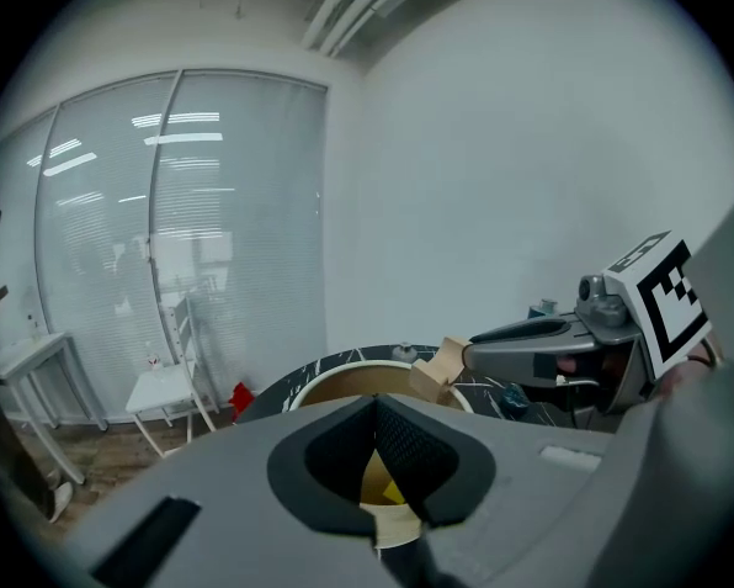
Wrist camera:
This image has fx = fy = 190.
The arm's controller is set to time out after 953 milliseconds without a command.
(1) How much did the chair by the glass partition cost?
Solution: The photo can't show what the chair cost, so I can't tell.
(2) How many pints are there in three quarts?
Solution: Six pints
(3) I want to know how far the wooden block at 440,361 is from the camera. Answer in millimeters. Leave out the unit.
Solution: 144
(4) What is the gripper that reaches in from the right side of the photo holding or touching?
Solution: A light wooden block
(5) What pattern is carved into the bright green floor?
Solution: The floor isn't bright green; it is brown and looks like wood.
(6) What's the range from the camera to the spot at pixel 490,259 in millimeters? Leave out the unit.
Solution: 582
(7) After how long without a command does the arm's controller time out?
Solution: 953 milliseconds
